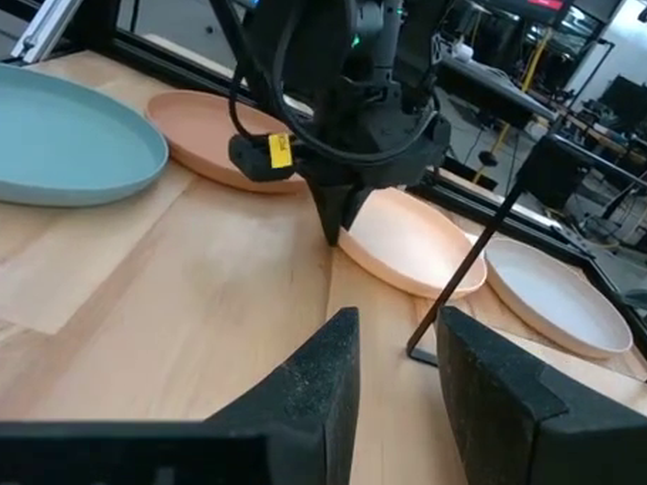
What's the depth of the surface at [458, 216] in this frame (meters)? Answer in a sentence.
The surface at [458, 216] is at a depth of 0.61 m.
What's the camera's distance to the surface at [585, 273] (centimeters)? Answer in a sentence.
Seen from the camera, the surface at [585, 273] lies at a depth of 63 cm.
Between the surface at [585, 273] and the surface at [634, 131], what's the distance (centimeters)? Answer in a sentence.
Measured in 3D, the distance from the surface at [585, 273] to the surface at [634, 131] is 408 cm.
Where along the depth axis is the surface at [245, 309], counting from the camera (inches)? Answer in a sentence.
From where the picture was taken, the surface at [245, 309] is about 12 in away.
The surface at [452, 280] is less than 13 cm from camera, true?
No
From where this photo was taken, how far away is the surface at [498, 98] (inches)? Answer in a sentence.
The surface at [498, 98] has a depth from the camera of 39 in.
